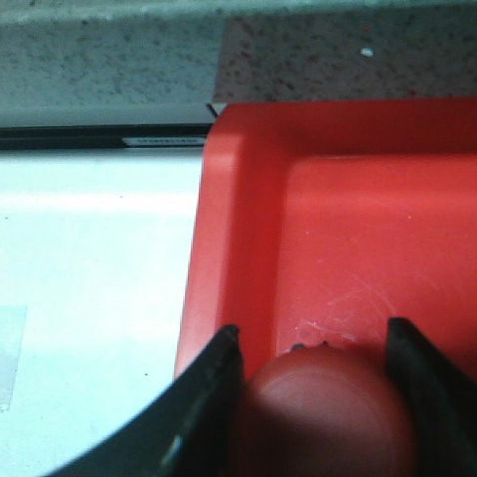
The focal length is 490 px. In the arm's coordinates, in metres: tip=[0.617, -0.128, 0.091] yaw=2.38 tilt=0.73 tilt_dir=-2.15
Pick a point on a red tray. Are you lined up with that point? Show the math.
Red tray: pixel (467, 218)
Where the gripper would land if lowered vertically: (321, 361)
Offset right in the image ≈ 0.047 m
Offset up in the image ≈ 0.055 m
Image right, in the arm's axes = (cos(yaw), sin(yaw)) = (cos(2.38), sin(2.38)) = (-0.724, 0.690)
Image up, in the arm's axes = (-sin(yaw), cos(yaw)) = (-0.690, -0.724)
Move = offset right · image right + offset up · image up = 0.047 · (-0.724, 0.690) + 0.055 · (-0.690, -0.724) = (-0.072, -0.007) m
Goal = tip + move = (0.617, -0.128) + (-0.072, -0.007) = (0.545, -0.135) m
Length of the move = √((-0.072)² + (-0.007)²) = 0.072 m
Lined up (within 0.02 m)? 0.072 ≥ 0.02, so no
